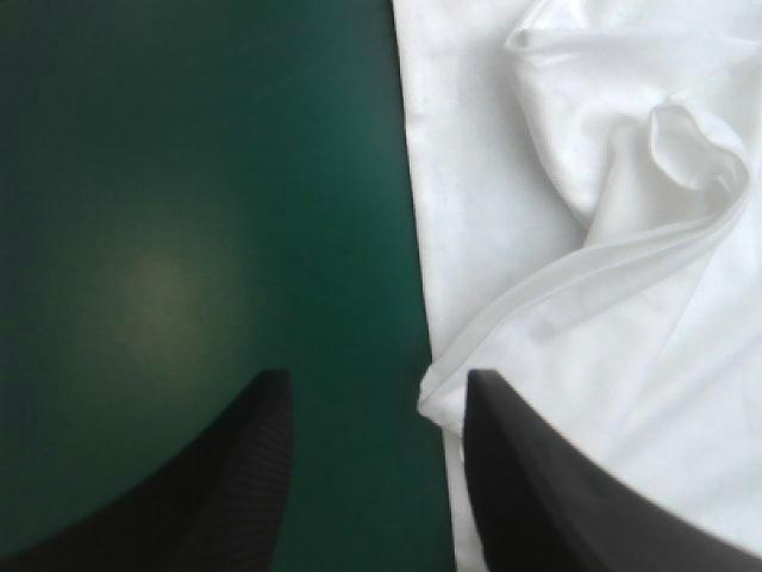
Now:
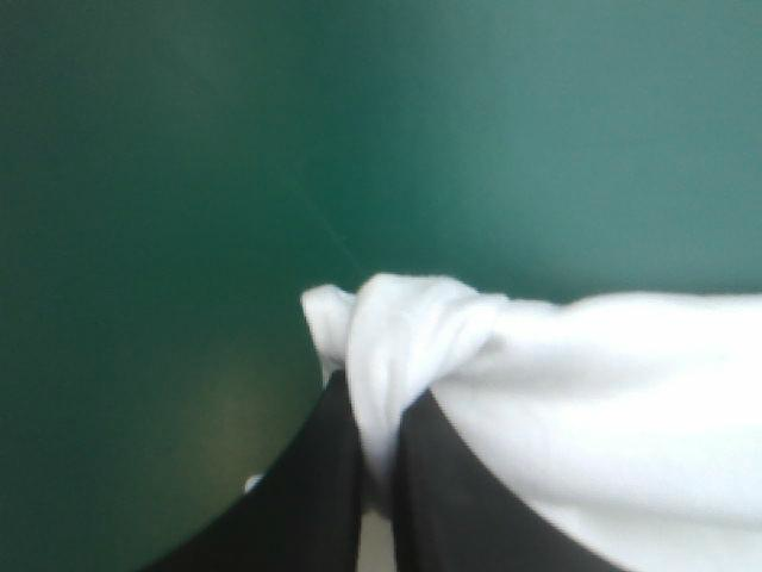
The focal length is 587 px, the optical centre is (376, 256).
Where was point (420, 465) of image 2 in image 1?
on the gripper
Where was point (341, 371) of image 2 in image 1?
on the gripper
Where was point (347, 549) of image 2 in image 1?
on the gripper
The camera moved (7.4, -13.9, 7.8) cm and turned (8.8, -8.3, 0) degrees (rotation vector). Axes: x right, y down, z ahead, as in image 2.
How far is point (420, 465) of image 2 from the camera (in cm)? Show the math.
In image 1: it moves with the camera, so can't triangulate
Depth by eye ≈ 8.2 cm
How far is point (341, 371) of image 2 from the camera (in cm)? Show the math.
In image 1: it moves with the camera, so can't triangulate
Depth by eye ≈ 11.5 cm
